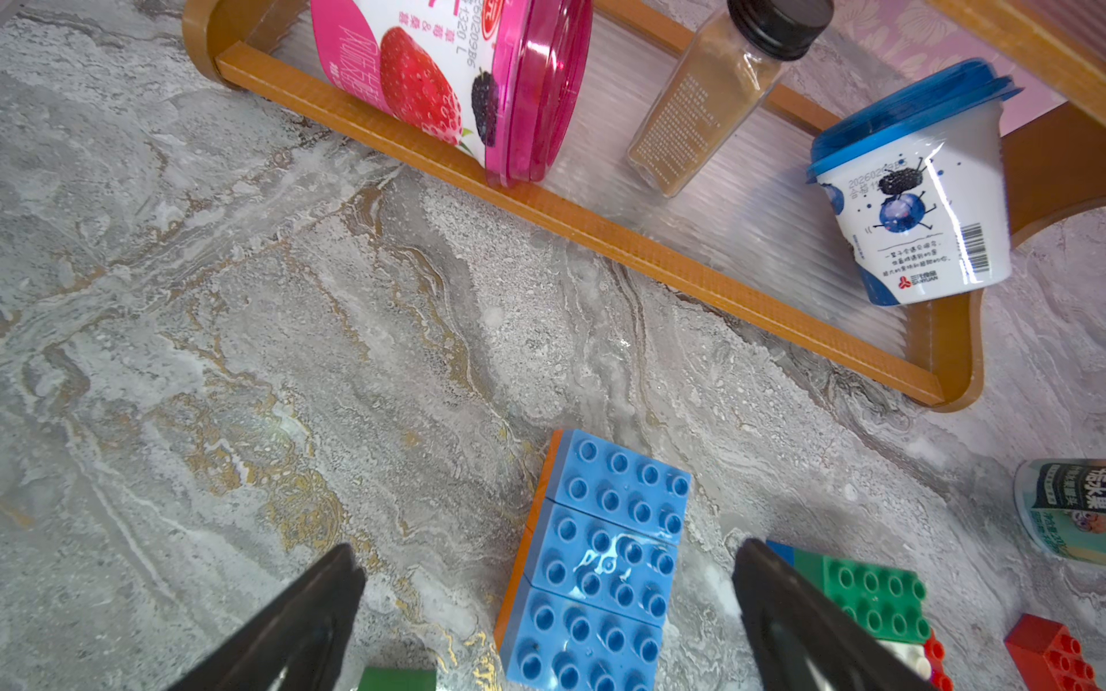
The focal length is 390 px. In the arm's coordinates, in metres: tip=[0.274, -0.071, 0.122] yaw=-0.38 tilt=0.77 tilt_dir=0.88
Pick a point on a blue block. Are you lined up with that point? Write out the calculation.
Blue block: pixel (605, 481)
Where the gripper would land, going straight down: (488, 501)
Offset right in the image: about 0.048 m
Offset up in the image: about 0.010 m
Image right, in the arm's axes = (cos(yaw), sin(yaw)) = (cos(-0.38), sin(-0.38)) = (0.929, -0.371)
Image up, in the arm's axes = (-sin(yaw), cos(yaw)) = (0.371, 0.929)
Move = offset right * image right + offset up * image up = 0.048 * (0.929, -0.371) + 0.010 * (0.371, 0.929) = (0.048, -0.009) m
New position = tip + move = (0.274, -0.071) + (0.048, -0.009) = (0.322, -0.080) m
Length of the move = sqrt(0.048^2 + (-0.009)^2) = 0.049 m
Lined up (within 0.02 m)? 0.049 >= 0.02, so no
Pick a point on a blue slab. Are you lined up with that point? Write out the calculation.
Blue slab: pixel (570, 644)
Where the gripper would land, going straight down: (488, 501)
Offset right in the image: about 0.030 m
Offset up in the image: about -0.048 m
Image right, in the arm's axes = (cos(yaw), sin(yaw)) = (cos(-0.38), sin(-0.38)) = (0.929, -0.371)
Image up, in the arm's axes = (-sin(yaw), cos(yaw)) = (0.371, 0.929)
Move = offset right * image right + offset up * image up = 0.030 * (0.929, -0.371) + (-0.048) * (0.371, 0.929) = (0.010, -0.056) m
New position = tip + move = (0.274, -0.071) + (0.010, -0.056) = (0.284, -0.127) m
Length of the move = sqrt(0.010^2 + (-0.056)^2) = 0.057 m
Lined up (within 0.02 m)? 0.057 >= 0.02, so no
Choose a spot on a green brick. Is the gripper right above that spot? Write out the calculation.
Green brick: pixel (877, 593)
Where the gripper would land, going straight down: (488, 501)
Offset right in the image: about 0.196 m
Offset up in the image: about -0.045 m
Image right, in the arm's axes = (cos(yaw), sin(yaw)) = (cos(-0.38), sin(-0.38)) = (0.929, -0.371)
Image up, in the arm's axes = (-sin(yaw), cos(yaw)) = (0.371, 0.929)
Move = offset right * image right + offset up * image up = 0.196 * (0.929, -0.371) + (-0.045) * (0.371, 0.929) = (0.165, -0.115) m
New position = tip + move = (0.274, -0.071) + (0.165, -0.115) = (0.439, -0.186) m
Length of the move = sqrt(0.165^2 + (-0.115)^2) = 0.201 m
Lined up (within 0.02 m)? 0.201 >= 0.02, so no
